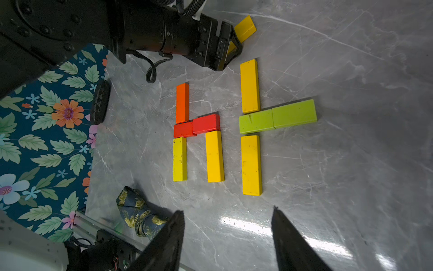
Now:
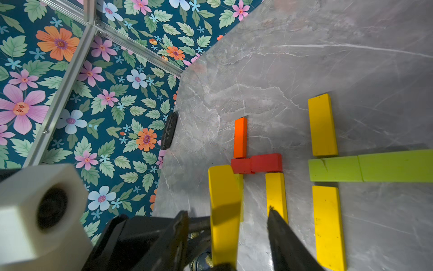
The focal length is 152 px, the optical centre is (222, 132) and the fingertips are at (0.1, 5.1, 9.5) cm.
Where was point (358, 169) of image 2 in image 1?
[271, 118]
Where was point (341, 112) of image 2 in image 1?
[264, 76]
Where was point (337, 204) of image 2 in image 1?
[257, 147]
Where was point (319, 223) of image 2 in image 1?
[245, 164]
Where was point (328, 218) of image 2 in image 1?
[251, 159]
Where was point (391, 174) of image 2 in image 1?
[290, 119]
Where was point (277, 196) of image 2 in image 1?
[214, 151]
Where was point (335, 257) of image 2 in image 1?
[254, 186]
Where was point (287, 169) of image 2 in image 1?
[223, 127]
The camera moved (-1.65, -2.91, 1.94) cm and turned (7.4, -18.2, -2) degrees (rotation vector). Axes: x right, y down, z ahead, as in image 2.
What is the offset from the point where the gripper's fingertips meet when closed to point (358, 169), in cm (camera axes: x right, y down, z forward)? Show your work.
Same point in image 1: (271, 118)
Lens distortion: small, but non-square pixels can throw off triangulation
Depth by eye ~ 18.8 cm
Right of the camera ~ 16.8 cm
Down from the camera ~ 4.3 cm
Offset = (right, down, depth) - fingertips = (16.8, 4.3, 18.8) - (0.1, 5.1, 9.5) = (16.7, -0.8, 9.3) cm
Between the fingers? no
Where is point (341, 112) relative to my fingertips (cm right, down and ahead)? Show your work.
Same point in image 1: (264, 76)
Lens distortion: small, but non-square pixels can throw off triangulation
Depth by eye ~ 22.8 cm
Right of the camera ~ 17.8 cm
Down from the camera ~ -2.7 cm
Offset = (right, down, depth) - fingertips = (17.8, -2.7, 22.8) - (0.1, 5.1, 9.5) = (17.7, -7.8, 13.3) cm
Between the fingers? no
